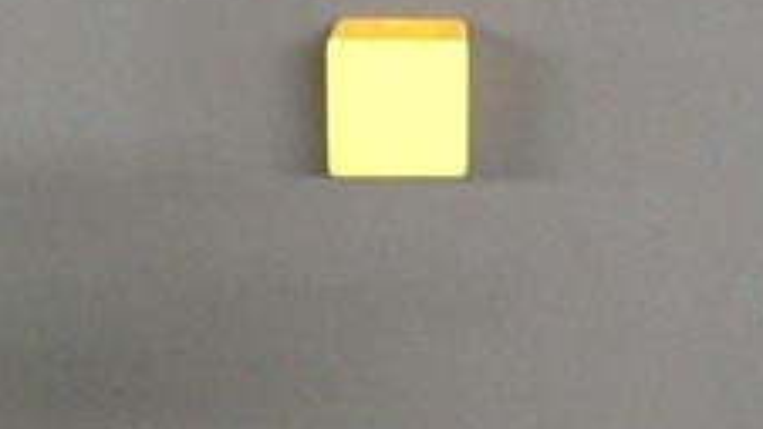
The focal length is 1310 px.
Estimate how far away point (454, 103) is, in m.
0.467
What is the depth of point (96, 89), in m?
0.516
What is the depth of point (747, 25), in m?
0.508
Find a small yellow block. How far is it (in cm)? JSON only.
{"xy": [396, 72], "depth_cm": 46.5}
